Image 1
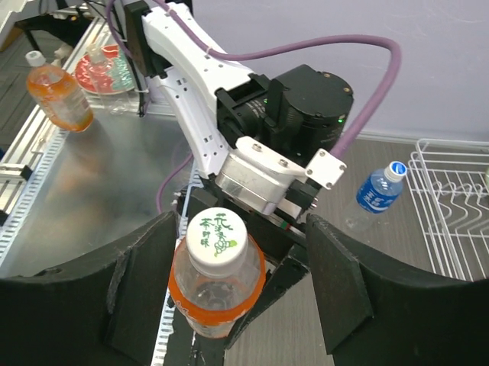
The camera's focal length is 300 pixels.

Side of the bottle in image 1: left.
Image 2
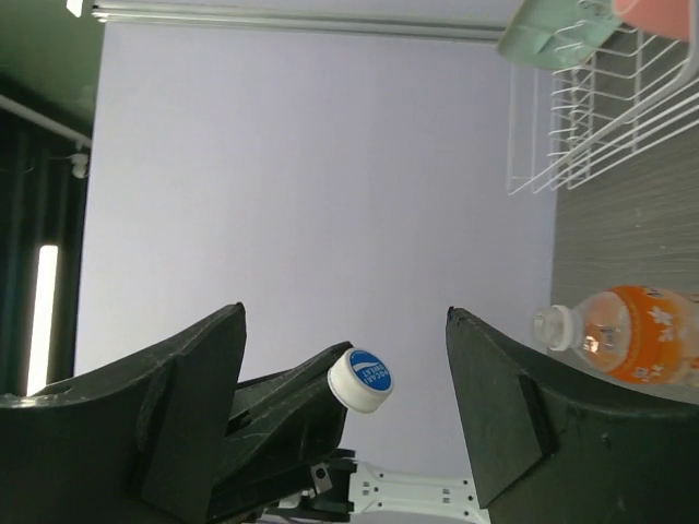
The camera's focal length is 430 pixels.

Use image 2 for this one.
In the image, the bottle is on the right.
